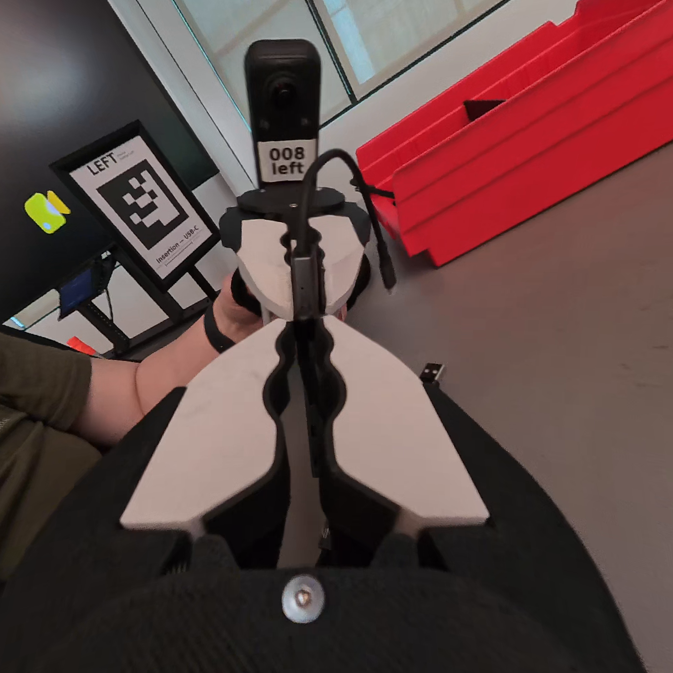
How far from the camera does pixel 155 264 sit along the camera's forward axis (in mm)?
805

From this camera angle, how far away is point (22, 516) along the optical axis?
10.13 inches

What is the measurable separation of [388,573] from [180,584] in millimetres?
30

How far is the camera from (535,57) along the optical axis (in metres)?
0.445

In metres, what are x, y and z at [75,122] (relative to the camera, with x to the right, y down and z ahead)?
(-0.925, -0.751, 1.234)

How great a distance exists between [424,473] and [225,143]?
2.949 meters

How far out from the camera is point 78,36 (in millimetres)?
1110

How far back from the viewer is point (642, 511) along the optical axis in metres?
0.147

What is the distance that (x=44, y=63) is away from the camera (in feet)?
3.750

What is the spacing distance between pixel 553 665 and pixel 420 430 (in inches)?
1.68

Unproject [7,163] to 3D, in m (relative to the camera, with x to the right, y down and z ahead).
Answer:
(-1.246, -0.650, 1.300)

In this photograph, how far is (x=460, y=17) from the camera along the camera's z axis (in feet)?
7.687

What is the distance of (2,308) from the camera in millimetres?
1612

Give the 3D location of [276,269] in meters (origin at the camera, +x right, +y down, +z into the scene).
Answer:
(-0.029, -0.031, 0.171)

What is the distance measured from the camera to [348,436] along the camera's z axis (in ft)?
0.264

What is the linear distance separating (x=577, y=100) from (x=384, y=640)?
0.365 m

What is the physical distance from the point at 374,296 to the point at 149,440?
1.062 feet
